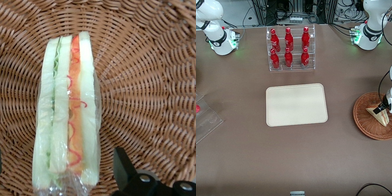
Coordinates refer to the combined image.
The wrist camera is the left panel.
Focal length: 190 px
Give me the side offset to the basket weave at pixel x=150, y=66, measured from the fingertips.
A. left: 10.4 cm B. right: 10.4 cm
B
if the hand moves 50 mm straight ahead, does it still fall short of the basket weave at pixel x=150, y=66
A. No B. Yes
B
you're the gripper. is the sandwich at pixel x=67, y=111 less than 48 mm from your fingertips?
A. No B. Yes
B
